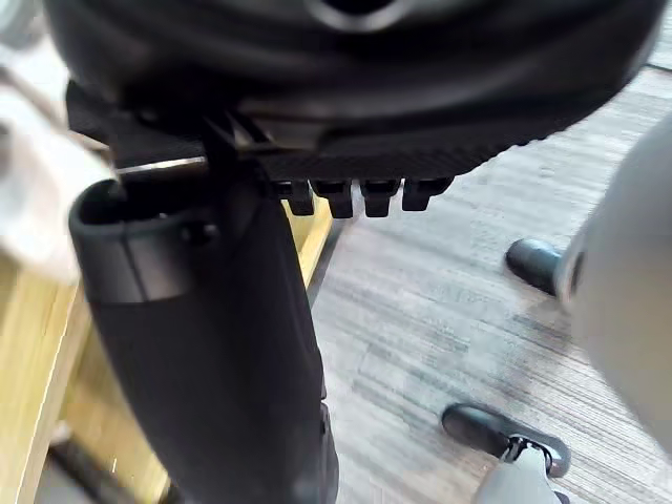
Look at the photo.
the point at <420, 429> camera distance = 57.5 cm
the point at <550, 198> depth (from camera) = 52.7 cm
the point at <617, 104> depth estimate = 50.2 cm
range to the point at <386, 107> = 4.8 cm
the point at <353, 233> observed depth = 64.9 cm
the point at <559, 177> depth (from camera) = 52.4 cm
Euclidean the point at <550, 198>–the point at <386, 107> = 59.3 cm
